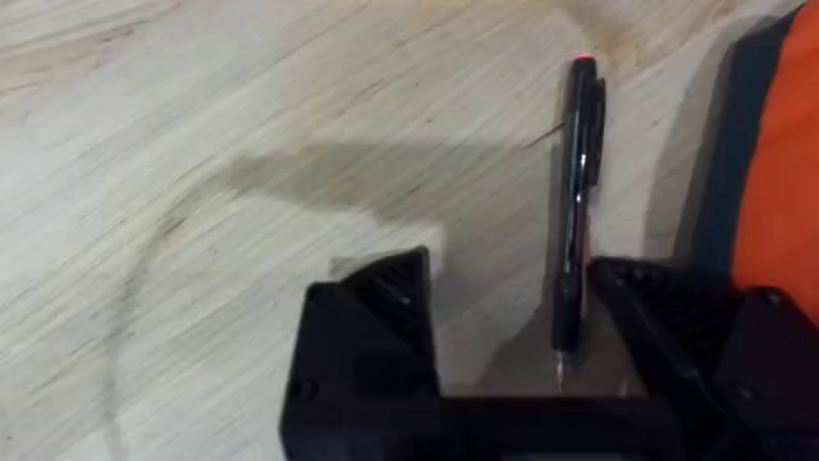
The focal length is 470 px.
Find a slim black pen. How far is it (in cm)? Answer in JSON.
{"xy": [576, 218], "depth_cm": 20.1}
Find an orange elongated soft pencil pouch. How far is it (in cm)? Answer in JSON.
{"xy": [783, 142], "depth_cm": 17.1}
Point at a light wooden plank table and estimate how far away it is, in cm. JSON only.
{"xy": [232, 103], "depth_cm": 20.5}
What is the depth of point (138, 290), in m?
0.202
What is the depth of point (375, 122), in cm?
20.7
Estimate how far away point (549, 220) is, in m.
0.208
